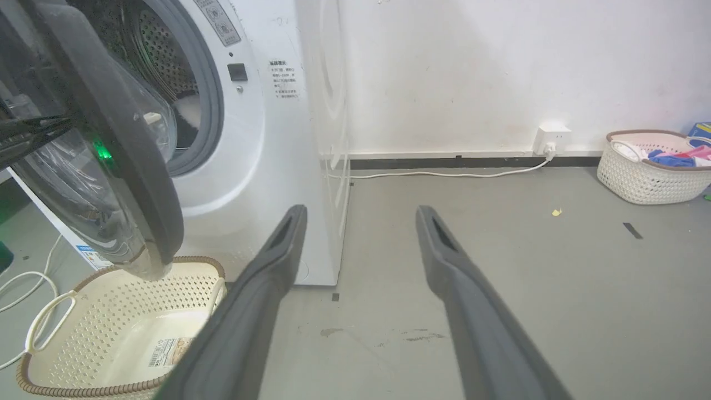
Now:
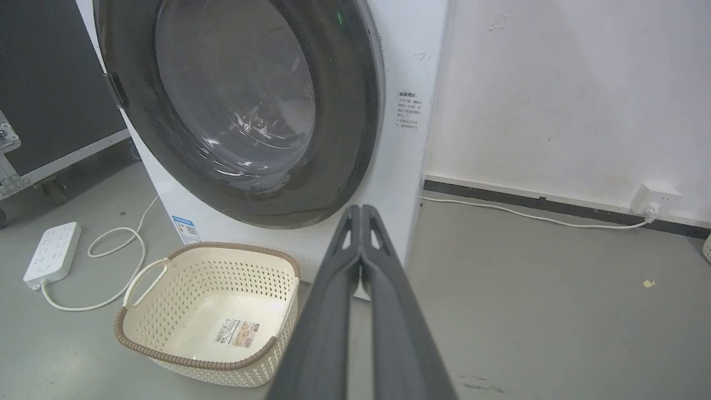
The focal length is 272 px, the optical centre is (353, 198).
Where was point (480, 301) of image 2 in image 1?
[415, 261]
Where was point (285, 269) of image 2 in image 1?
[211, 273]
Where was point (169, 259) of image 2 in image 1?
[75, 291]
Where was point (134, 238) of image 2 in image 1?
[42, 280]
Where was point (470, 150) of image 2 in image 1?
[386, 123]
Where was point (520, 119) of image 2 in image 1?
[424, 86]
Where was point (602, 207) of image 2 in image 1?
[510, 155]
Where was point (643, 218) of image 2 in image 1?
[544, 157]
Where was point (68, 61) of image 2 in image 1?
out of view
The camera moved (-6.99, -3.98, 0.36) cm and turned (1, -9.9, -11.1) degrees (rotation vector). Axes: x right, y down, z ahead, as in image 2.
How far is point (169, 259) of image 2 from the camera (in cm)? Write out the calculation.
Same point in image 1: (75, 291)
Lens distortion: too large to triangulate
Depth ≈ 56.4 cm
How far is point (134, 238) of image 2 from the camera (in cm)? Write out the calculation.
Same point in image 1: (42, 280)
Lens distortion: too large to triangulate
Depth ≈ 83.3 cm
